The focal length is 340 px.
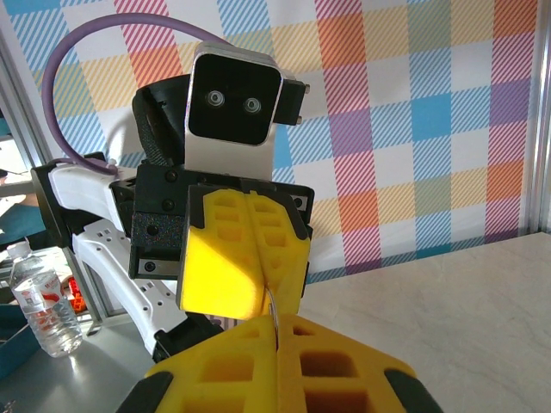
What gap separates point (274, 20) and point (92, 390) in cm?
70.9

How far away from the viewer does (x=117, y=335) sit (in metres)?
0.68

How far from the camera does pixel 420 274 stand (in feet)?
2.26

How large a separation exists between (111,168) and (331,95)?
0.46 m

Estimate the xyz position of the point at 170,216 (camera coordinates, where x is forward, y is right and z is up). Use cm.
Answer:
(17.7, -5.3, -0.5)

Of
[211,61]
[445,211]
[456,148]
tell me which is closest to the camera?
[211,61]

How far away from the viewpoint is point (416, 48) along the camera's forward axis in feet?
2.15

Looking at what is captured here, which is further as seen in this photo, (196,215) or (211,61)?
(211,61)

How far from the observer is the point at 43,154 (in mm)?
639

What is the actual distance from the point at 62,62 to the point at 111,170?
38.9 centimetres

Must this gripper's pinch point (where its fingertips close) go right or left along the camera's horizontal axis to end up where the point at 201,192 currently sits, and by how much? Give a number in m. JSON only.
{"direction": "left", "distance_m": 0.033}

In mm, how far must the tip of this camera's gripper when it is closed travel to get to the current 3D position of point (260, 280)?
23

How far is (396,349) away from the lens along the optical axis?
0.52 metres

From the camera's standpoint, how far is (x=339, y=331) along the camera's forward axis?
0.58 metres

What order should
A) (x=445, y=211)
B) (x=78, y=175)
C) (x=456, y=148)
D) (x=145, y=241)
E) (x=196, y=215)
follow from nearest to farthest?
(x=196, y=215)
(x=145, y=241)
(x=78, y=175)
(x=456, y=148)
(x=445, y=211)

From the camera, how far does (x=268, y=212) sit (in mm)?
156

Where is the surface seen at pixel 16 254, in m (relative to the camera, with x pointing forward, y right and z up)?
(0.602, -0.458, -0.084)

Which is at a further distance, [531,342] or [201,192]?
[531,342]

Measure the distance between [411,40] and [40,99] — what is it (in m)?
0.71

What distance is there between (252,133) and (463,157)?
2.350ft

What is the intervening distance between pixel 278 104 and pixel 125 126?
21.93 inches

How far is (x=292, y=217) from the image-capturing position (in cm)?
15.6

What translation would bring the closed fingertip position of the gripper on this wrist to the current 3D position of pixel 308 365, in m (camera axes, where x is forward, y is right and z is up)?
(-0.021, 0.006, 0.001)

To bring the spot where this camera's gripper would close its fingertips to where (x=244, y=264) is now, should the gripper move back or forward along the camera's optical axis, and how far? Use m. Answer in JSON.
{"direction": "forward", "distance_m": 0.023}

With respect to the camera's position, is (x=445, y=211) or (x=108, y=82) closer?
(x=108, y=82)

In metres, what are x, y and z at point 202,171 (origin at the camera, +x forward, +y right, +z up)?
(0.184, -0.037, 0.020)

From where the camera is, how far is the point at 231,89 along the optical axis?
16.6 cm
